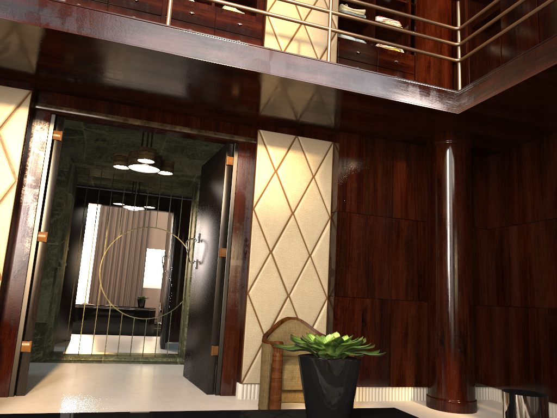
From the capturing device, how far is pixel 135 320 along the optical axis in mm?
4830

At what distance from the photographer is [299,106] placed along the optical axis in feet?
10.5

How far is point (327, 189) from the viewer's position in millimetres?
3604

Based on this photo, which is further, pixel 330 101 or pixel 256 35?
pixel 256 35

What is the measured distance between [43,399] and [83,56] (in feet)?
6.59

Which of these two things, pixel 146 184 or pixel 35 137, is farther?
pixel 146 184

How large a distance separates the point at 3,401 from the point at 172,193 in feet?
9.00

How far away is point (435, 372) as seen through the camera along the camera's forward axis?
128 inches

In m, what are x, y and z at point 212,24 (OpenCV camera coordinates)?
(-0.49, -1.37, 3.58)

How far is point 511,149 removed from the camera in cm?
377

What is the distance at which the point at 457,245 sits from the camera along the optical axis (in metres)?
3.35

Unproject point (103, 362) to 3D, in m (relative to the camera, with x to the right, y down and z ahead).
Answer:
(-1.61, 1.41, 4.43)

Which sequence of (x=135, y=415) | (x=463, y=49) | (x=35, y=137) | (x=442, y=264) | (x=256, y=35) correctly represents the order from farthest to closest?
(x=463, y=49) → (x=256, y=35) → (x=442, y=264) → (x=35, y=137) → (x=135, y=415)

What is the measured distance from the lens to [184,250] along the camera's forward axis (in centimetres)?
510

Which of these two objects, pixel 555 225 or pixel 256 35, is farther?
pixel 256 35

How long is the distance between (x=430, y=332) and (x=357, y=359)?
240cm

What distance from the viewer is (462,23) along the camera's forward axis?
417cm

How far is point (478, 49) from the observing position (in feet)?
10.3

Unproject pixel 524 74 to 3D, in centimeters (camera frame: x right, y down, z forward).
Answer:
(136, -74, 267)

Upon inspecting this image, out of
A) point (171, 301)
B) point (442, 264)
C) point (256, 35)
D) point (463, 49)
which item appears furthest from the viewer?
point (171, 301)

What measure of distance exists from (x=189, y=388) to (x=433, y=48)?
344 centimetres

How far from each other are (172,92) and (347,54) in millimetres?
1584

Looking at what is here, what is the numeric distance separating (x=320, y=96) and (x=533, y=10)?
1282 millimetres
